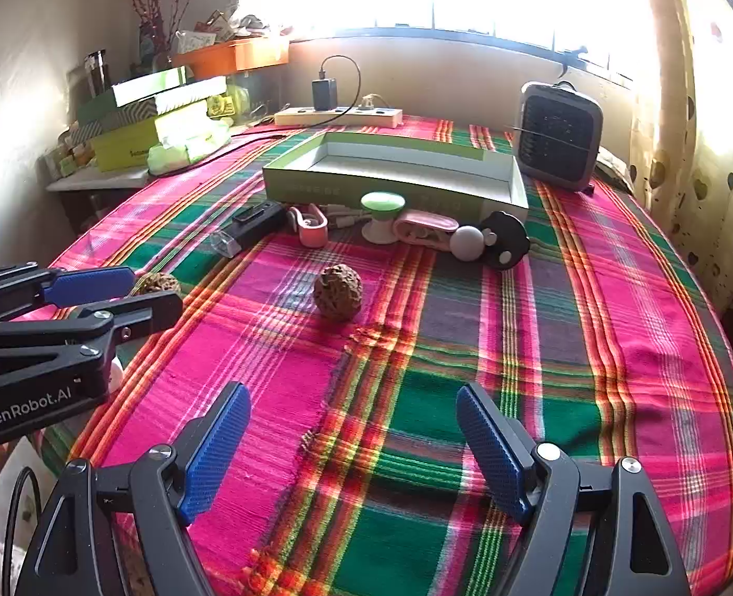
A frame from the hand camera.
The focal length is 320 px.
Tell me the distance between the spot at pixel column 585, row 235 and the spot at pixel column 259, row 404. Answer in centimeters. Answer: 32.7 cm
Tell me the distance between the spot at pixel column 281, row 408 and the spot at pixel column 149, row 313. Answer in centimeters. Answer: 7.7 cm
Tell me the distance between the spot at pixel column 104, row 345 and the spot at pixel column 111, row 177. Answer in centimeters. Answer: 64.2 cm
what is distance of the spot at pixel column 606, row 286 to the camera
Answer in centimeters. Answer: 21.4 cm
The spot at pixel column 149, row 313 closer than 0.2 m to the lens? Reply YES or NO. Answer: YES
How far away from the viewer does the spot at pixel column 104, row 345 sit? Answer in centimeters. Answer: 8.1 cm
